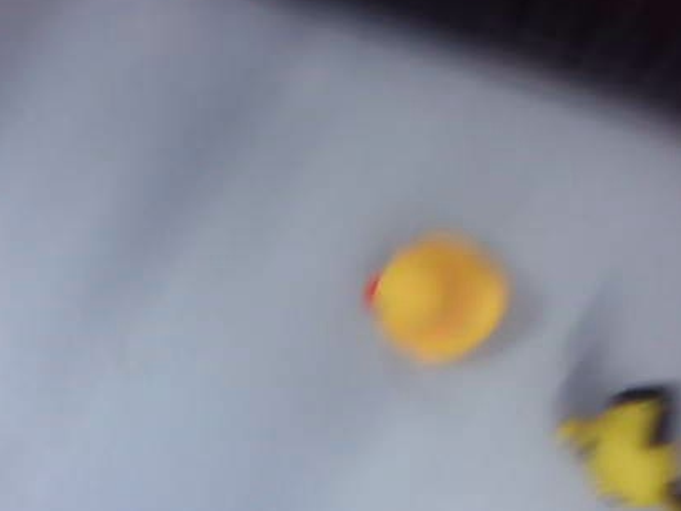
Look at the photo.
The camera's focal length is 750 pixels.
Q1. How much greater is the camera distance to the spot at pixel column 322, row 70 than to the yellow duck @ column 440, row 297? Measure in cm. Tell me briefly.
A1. The spot at pixel column 322, row 70 is 5.4 centimetres farther back.

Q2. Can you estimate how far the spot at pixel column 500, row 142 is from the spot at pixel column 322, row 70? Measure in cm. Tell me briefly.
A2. ~8.2 centimetres

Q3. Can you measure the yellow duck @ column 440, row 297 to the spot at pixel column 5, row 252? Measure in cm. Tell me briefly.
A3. Roughly 19.2 centimetres in a straight line.

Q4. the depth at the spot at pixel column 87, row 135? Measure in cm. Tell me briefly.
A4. Approximately 33.5 centimetres.

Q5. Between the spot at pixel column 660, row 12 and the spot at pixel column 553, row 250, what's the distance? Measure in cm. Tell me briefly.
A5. Around 9.6 centimetres, point to point.

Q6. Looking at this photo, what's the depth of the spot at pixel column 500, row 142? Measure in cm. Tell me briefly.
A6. Depth: 32.6 centimetres.

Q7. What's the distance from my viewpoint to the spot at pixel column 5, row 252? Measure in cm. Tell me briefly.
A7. About 32.8 centimetres.

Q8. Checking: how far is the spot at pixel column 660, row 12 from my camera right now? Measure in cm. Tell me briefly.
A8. Somewhere near 29.3 centimetres.

